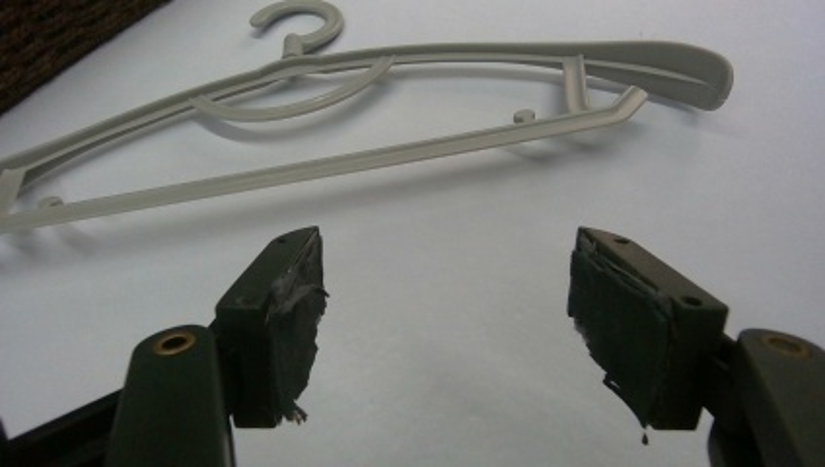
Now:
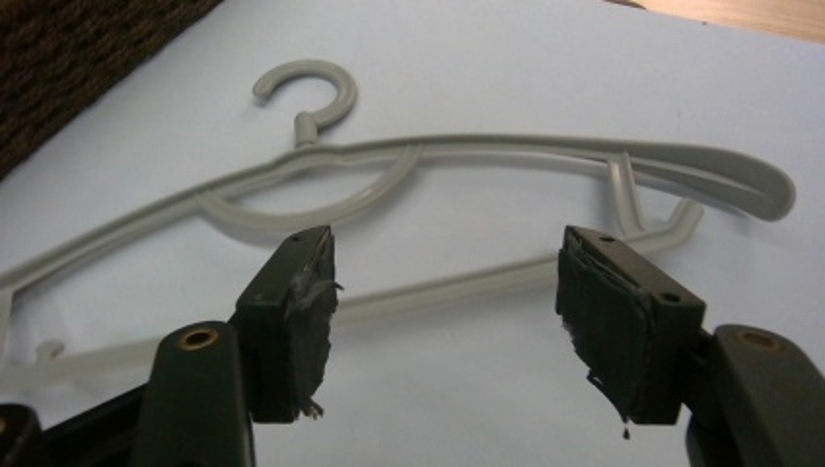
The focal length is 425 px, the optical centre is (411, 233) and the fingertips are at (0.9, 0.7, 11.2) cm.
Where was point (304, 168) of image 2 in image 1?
[288, 76]
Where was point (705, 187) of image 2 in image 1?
[654, 85]
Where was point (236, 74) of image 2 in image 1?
[238, 13]
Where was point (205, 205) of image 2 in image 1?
[197, 105]
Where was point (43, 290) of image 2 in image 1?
[52, 175]
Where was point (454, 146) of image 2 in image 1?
[424, 55]
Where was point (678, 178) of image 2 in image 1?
[628, 76]
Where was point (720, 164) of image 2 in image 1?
[665, 59]
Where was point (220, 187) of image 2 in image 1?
[212, 92]
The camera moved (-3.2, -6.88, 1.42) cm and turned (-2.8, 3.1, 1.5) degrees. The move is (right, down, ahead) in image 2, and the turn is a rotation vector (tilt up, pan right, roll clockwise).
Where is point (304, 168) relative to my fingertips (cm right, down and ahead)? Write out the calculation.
In image 1: (288, 76)
Lens distortion: small
With the camera's turn undone = (288, 76) rotated by (2.8, -3.1, -1.5) degrees = (255, 53)
Shift in y = 53 - 168 = -115 px
Pixels from centre = 53 - 233 = -180 px
Depth = (focal length * move down - pixels from centre * move ahead) / shift = (425 * (-6.88) - (-180) * 1.42) / (-115) = (-2924 - (-255.6)) / (-115) = -2668.4 / (-115) = 23.2 cm
Right of the camera = (x - centre x) * depth / focal length = (304 - 411) * 23.2 / 425 = -5.8 cm
Down from the camera = (y - centre y) * depth / focal length = (168 - 233) * 23.2 / 425 = -3.5 cm
Offset = (right, down, depth) - fingertips = (-5.8, -3.5, 23.2) - (0.9, 0.7, 11.2) = (-6.7, -4.2, 12.0) cm
Would the fingertips close on that exact spot? no
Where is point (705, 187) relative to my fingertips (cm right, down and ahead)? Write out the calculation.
In image 1: (654, 85)
Lens distortion: small
With the camera's turn undone = (654, 85) rotated by (2.8, -3.1, -1.5) degrees = (624, 60)
Shift in y = 60 - 187 = -127 px
Pixels from centre = 60 - 233 = -173 px
Depth = (focal length * move down - pixels from centre * move ahead) / shift = (425 * (-6.88) - (-173) * 1.42) / (-127) = (-2924 - (-245.66)) / (-127) = -2678.34 / (-127) = 21.1 cm
Right of the camera ~ 14.8 cm
Down from the camera ~ -2.3 cm
Offset = (right, down, depth) - fingertips = (14.8, -2.3, 21.1) - (0.9, 0.7, 11.2) = (13.9, -3.0, 9.9) cm
Would the fingertips close on that exact spot? no
